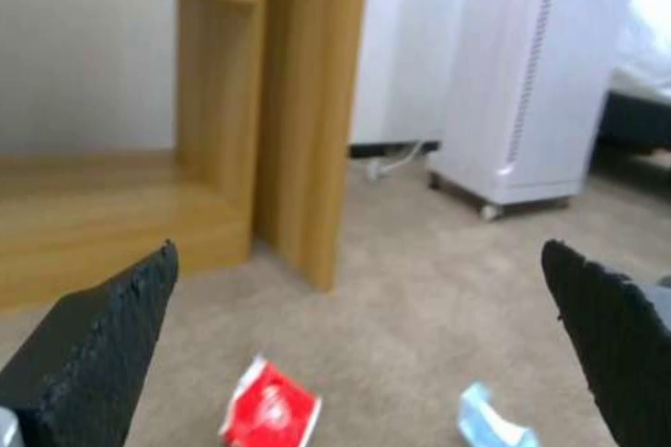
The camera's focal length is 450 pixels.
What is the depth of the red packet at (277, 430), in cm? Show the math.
Physical size ≈ 9.6 cm
Edge pixels: (229, 405), (305, 445)
Size in the image = √((305 − 229)² + (445 − 405)²) = 86 px
Depth = focal length × physical size ÷ size in the image = 450 × 9.6 ÷ 86 = 50.2 cm
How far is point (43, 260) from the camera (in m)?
0.685
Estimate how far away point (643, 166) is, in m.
2.533
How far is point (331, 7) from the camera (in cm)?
75.5
